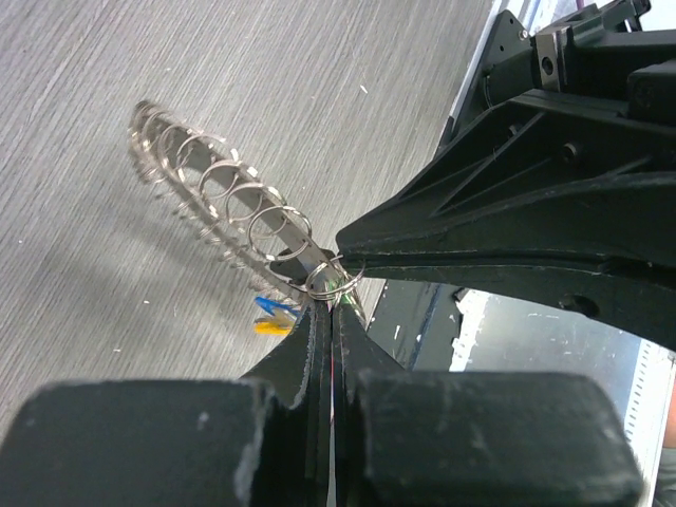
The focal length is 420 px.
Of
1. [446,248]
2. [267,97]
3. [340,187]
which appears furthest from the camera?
[340,187]

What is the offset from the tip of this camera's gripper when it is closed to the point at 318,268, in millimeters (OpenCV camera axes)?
(-4, -13, 4)

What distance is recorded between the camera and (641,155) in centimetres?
9.6

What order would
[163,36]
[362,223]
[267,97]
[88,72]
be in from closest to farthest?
[362,223] → [88,72] → [163,36] → [267,97]

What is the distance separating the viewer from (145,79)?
10.90 inches

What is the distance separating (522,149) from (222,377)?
252 mm

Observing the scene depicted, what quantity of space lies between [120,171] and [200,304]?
10.2cm

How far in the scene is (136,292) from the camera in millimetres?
271

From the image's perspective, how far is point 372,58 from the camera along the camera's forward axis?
0.373 metres

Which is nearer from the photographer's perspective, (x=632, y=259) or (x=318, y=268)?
(x=632, y=259)

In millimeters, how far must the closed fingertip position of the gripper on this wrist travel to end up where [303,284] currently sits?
16

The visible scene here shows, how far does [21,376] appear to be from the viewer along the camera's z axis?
239 millimetres

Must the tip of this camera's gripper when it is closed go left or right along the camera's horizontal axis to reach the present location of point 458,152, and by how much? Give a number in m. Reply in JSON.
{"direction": "right", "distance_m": 0.046}

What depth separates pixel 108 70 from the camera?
0.266 metres

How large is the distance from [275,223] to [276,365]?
0.077m

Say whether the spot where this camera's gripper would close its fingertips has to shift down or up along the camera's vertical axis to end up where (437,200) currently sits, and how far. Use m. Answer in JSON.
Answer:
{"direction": "up", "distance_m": 0.037}

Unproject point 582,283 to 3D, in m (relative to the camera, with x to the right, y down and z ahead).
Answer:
(0.062, 0.007, 0.105)

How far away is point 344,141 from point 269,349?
0.183 m

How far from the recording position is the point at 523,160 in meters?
0.129

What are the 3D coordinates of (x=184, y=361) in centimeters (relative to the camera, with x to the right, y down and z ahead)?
(-10.7, 7.3, 28.5)

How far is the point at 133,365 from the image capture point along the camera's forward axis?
0.881 ft

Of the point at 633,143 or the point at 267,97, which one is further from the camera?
the point at 267,97

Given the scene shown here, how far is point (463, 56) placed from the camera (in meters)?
0.433

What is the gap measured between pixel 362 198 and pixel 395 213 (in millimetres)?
221

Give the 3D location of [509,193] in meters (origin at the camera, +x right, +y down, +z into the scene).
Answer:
(0.051, -0.019, 0.125)

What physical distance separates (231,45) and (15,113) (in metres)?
0.148

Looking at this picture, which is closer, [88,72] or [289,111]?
[88,72]
